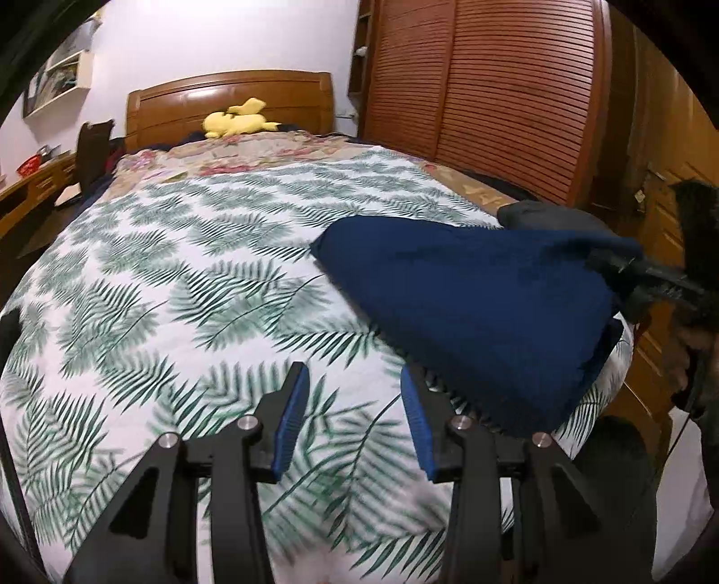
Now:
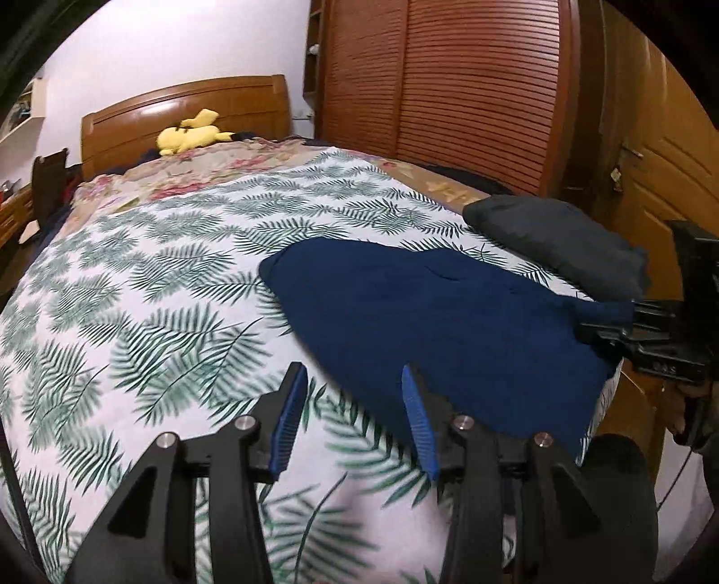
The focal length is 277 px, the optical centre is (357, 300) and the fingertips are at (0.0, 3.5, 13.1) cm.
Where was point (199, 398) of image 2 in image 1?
[264, 330]
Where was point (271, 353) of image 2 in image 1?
[333, 301]
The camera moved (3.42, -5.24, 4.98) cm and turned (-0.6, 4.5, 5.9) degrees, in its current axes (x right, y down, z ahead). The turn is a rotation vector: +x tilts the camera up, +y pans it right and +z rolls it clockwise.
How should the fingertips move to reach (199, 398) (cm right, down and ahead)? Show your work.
In image 1: (264, 330)
Lens distortion: too large to triangulate
Estimated depth ≈ 21.8 cm
Right of the camera ≈ -14.9 cm
Down from the camera ≈ 9.3 cm
Offset = (right, down, depth) − fingertips = (-14.9, 9.3, 21.8) − (0.0, 3.5, 13.1) = (-14.9, 5.8, 8.7) cm
Would the fingertips close on that exact spot? no
